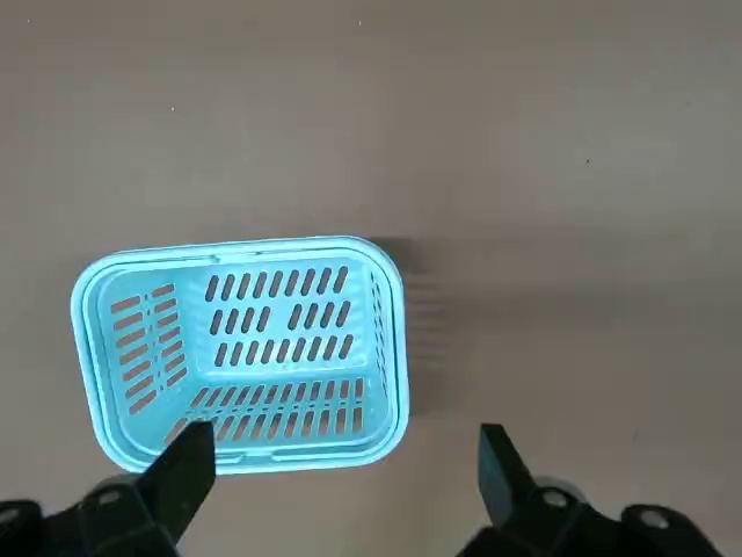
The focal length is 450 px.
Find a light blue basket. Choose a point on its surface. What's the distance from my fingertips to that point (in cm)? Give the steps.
Where the fingertips would meet: pixel (349, 431), depth ≈ 15.6 cm
Light blue basket: pixel (271, 339), depth ≈ 62.3 cm
Forward = object depth - fingertip depth = 62.3 - 15.6 = 46.7 cm
Right of the fingertips ≈ -13.2 cm
Down from the fingertips ≈ 2.5 cm
Straight-line distance = sqrt(forward^2 + right^2 + down^2) = sqrt(46.7^2 + (-13.2)^2 + 2.5^2) = 48.6 cm
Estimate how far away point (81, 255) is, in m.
0.605
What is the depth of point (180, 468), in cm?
11.6
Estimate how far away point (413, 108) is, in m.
0.570
